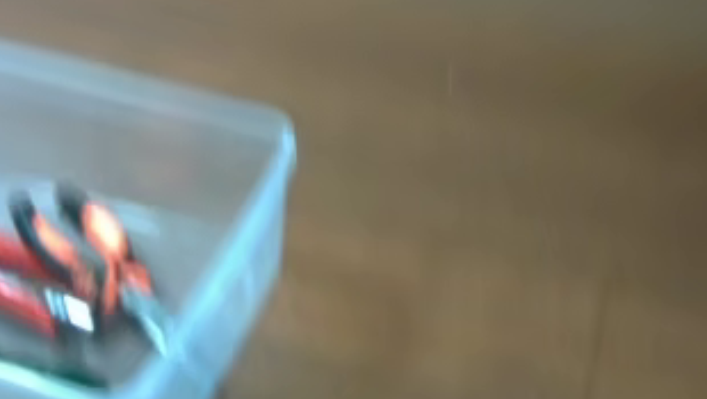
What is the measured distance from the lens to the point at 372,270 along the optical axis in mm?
457

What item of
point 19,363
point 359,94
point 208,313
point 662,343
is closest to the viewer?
point 208,313

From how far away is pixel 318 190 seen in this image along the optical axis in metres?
0.506

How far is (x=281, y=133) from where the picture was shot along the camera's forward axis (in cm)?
39.6

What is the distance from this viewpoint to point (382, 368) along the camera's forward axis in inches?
15.95

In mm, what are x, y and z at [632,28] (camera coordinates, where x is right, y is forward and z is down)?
(248, 658, -151)

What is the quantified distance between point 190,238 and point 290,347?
10.6cm

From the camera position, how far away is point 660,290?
454 mm

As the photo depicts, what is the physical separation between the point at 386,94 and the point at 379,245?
161 mm

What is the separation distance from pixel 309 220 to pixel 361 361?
11.4cm

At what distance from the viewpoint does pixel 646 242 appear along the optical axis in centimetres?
48.5

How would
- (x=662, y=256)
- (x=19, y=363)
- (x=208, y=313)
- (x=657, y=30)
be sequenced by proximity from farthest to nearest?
(x=657, y=30) > (x=662, y=256) > (x=19, y=363) > (x=208, y=313)

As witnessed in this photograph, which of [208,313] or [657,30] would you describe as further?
[657,30]

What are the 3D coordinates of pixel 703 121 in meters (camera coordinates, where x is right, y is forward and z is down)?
(0.278, 0.583, -0.061)

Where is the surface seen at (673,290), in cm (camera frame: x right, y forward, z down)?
(20.1, 45.4, 5.7)

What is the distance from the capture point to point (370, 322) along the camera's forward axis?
0.427 metres

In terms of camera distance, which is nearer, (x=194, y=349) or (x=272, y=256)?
(x=194, y=349)

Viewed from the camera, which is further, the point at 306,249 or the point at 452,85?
the point at 452,85

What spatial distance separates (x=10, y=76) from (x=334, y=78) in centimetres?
24.8

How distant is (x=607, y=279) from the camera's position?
0.460 metres

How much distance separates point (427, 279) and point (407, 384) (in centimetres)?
7.8

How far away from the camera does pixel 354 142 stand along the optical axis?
0.545m

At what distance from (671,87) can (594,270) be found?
23.3cm
